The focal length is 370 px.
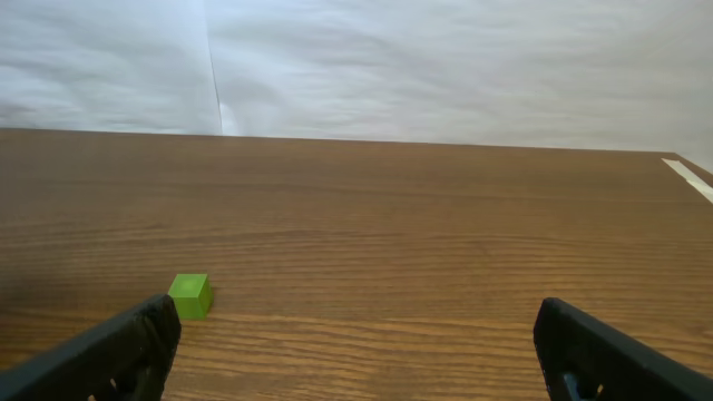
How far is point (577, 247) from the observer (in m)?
0.401

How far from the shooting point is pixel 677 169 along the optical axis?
22.82 inches

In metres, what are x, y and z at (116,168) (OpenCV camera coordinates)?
(-0.343, -0.051, 0.521)

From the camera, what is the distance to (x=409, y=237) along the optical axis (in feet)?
1.343

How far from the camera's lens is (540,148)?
628mm

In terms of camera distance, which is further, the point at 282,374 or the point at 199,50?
the point at 199,50

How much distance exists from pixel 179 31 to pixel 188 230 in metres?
0.327

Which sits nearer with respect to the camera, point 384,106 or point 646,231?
point 646,231

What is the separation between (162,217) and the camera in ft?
1.401

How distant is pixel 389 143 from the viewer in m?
0.628

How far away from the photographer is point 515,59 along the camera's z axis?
21.80 inches

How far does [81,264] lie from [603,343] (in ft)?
1.404

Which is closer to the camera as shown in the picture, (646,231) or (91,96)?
(646,231)

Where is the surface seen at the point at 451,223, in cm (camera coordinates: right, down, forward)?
(11.5, 2.3, 43.5)

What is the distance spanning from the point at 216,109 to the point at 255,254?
341mm

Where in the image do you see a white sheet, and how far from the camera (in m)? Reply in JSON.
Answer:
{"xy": [446, 67], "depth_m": 0.564}

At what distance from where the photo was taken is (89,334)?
75mm

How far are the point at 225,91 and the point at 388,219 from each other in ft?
1.177
